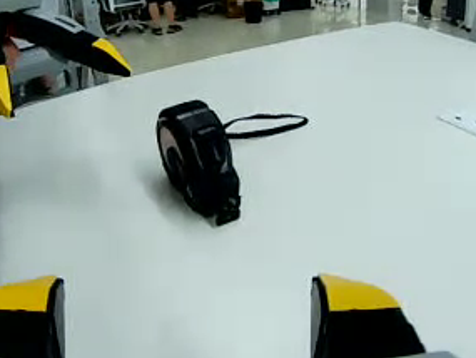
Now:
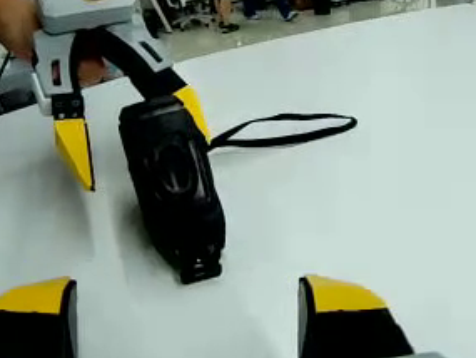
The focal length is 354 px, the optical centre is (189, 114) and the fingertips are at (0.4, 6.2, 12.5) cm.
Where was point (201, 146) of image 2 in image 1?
[224, 133]
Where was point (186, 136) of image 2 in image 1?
[217, 126]
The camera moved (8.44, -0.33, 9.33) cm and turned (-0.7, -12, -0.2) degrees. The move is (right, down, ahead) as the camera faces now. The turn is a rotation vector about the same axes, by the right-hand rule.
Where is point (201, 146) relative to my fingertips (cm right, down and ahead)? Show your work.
In image 1: (224, 133)
Lens distortion: small
Corrected for the turn = (224, 133) rotated by (0.7, 12, 0.2) degrees = (302, 130)
Disparity in x = 302 - 201 = 101 px
Pixels from centre = 302 - 189 = 113 px
Depth = (focal length * move right - pixels from centre * move ahead) / disparity = (354 * 8.44 - 113 * 9.33) / 101 = (2987.76 - 1054.29) / 101 = 1933.47 / 101 = 19.1 cm
Right of the camera = (x - centre x) * depth / focal length = (201 - 189) * 19.1 / 354 = 0.6 cm
Down from the camera = (y - centre y) * depth / focal length = (146 - 114) * 19.1 / 354 = 1.7 cm
Offset = (right, down, depth) - fingertips = (0.6, 1.7, 19.1) - (0.4, 6.2, 12.5) = (0.2, -4.5, 6.6) cm
Between the fingers? no
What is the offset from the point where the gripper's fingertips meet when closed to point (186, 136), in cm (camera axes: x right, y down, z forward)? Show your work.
In image 1: (217, 126)
Lens distortion: small
Corrected for the turn = (217, 126) rotated by (0.7, 12, 0.2) degrees = (294, 122)
Disparity in x = 294 - 186 = 108 px
Pixels from centre = 294 - 189 = 105 px
Depth = (focal length * move right - pixels from centre * move ahead) / disparity = (354 * 8.44 - 105 * 9.33) / 108 = (2987.76 - 979.65) / 108 = 2008.11 / 108 = 18.6 cm
Right of the camera = (x - centre x) * depth / focal length = (186 - 189) * 18.6 / 354 = -0.2 cm
Down from the camera = (y - centre y) * depth / focal length = (136 - 114) * 18.6 / 354 = 1.2 cm
Offset = (right, down, depth) - fingertips = (-0.2, 1.2, 18.6) - (0.4, 6.2, 12.5) = (-0.6, -5.0, 6.1) cm
Between the fingers? no
